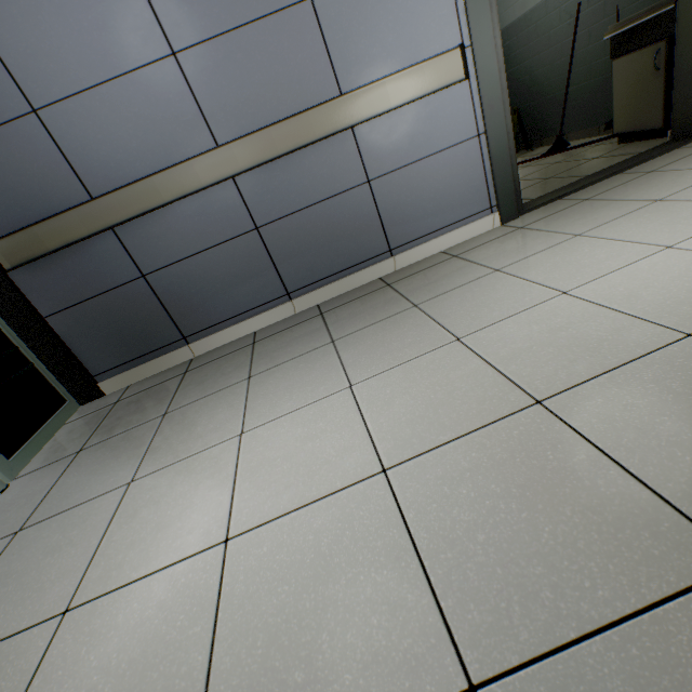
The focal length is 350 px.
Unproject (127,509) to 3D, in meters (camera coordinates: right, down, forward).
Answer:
(-0.82, 0.61, 1.30)

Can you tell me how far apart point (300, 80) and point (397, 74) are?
1.91 feet

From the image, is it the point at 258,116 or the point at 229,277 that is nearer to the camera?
the point at 258,116

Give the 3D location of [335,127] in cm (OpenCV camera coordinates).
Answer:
(-6, -134, 212)

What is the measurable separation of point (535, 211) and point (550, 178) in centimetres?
102

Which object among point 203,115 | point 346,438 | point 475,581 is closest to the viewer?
point 475,581

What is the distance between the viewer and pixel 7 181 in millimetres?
1970

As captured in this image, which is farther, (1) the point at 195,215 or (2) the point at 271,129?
(1) the point at 195,215

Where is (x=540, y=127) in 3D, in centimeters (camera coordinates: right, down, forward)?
(281, -317, 500)

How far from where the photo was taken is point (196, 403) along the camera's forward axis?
1.87m

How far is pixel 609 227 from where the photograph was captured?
6.19ft

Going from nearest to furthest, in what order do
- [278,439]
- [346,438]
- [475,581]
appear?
[475,581] → [346,438] → [278,439]

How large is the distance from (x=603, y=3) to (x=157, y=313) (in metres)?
5.32

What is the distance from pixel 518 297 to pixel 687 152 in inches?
87.0

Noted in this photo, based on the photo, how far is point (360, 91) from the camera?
81.6 inches

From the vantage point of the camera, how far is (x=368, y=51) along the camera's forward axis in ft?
6.73

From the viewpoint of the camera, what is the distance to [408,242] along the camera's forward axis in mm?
2547

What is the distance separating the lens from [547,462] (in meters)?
0.86

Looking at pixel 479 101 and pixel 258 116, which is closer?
pixel 258 116

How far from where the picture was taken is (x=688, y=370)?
936mm

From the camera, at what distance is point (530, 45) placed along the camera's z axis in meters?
4.61

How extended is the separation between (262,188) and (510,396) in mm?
1948

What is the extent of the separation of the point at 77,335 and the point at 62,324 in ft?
0.35
